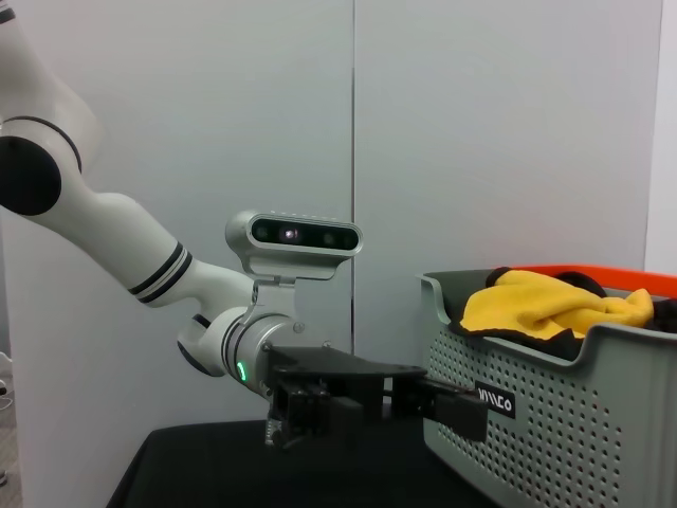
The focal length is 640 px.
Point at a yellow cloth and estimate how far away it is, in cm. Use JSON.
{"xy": [540, 306], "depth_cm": 61.1}
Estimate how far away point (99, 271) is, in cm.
73.1
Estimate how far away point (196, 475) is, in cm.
65.8
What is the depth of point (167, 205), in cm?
75.2
